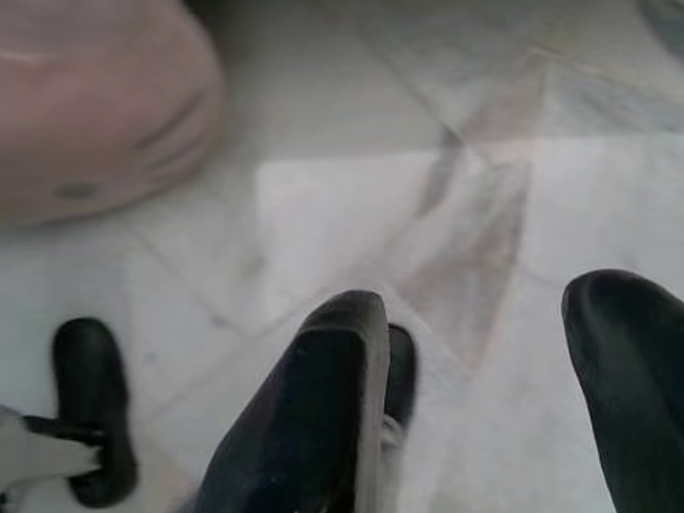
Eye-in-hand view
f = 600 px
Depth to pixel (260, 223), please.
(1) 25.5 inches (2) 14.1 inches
1
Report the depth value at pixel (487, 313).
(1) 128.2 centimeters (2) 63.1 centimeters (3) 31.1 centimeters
2
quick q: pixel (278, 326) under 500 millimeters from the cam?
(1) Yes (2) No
2
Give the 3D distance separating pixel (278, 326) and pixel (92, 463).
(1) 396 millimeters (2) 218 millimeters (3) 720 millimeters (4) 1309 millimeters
2
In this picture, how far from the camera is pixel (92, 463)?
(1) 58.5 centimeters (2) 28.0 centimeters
1
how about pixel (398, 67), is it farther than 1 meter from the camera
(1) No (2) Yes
1
